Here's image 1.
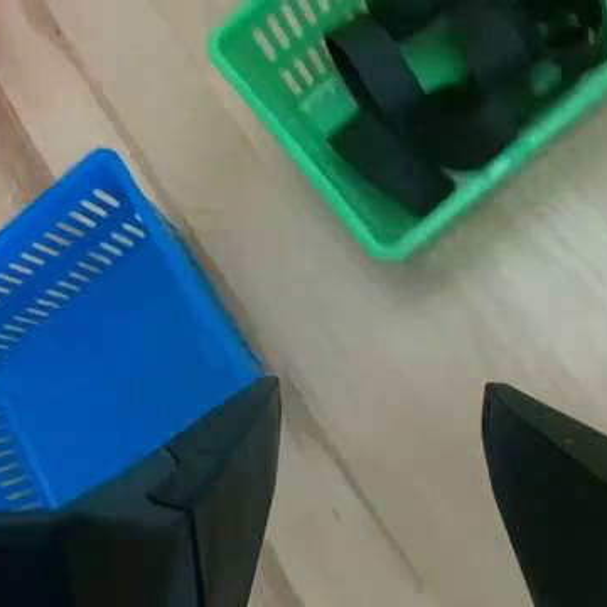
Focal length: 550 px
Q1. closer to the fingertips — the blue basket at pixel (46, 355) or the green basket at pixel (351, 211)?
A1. the green basket

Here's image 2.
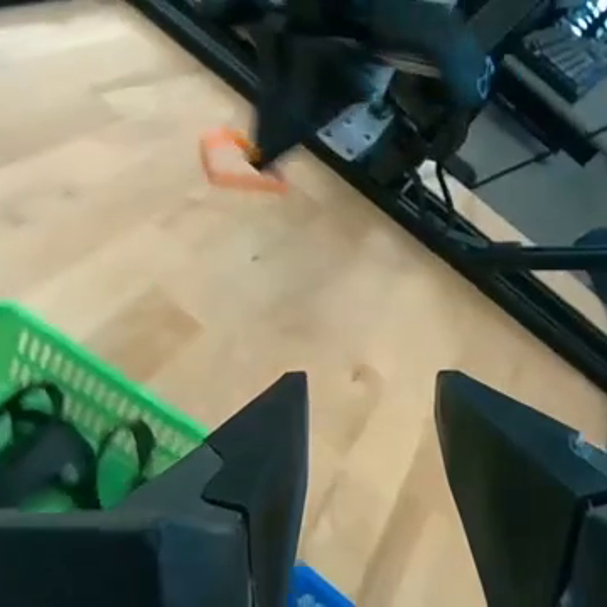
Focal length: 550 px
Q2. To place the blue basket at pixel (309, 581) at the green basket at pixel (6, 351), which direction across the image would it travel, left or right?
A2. left

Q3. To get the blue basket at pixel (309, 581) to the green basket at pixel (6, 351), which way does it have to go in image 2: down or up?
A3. up

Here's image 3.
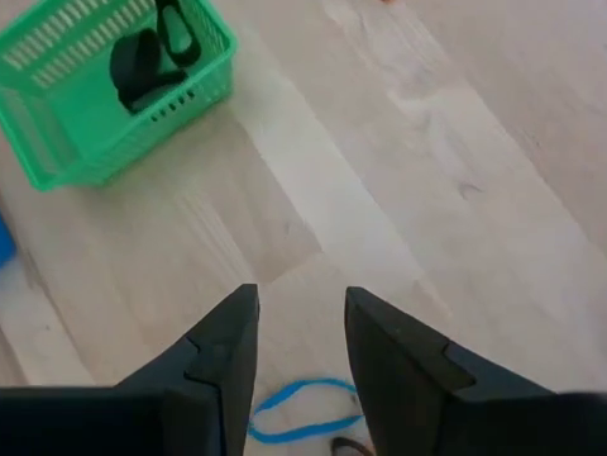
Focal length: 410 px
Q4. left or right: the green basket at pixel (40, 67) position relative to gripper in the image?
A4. left

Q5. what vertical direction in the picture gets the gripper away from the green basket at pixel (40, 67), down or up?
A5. down

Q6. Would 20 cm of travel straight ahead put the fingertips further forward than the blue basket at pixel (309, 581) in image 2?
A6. yes

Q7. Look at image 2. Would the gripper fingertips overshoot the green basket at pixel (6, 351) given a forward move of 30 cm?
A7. yes

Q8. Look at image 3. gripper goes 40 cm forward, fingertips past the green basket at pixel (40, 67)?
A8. yes

